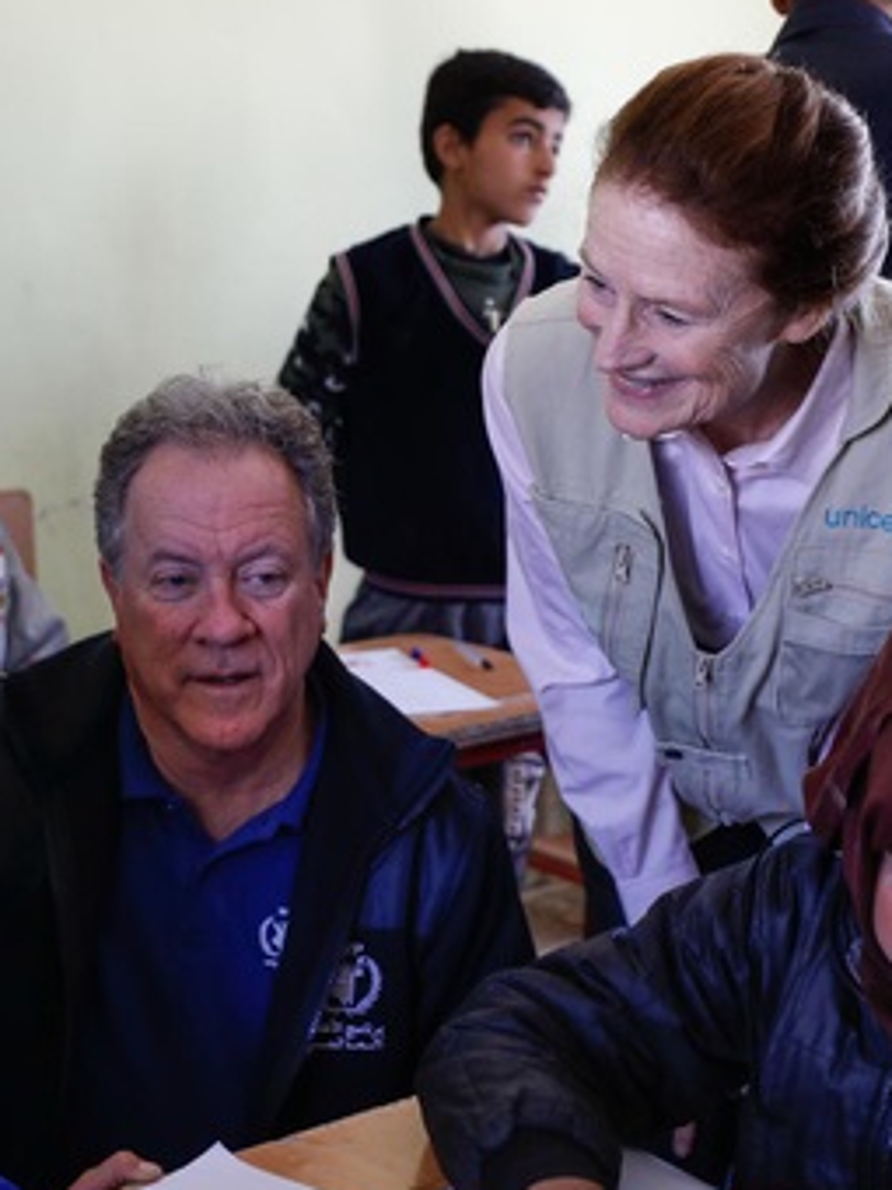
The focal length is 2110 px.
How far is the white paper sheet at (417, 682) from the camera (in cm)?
348.2
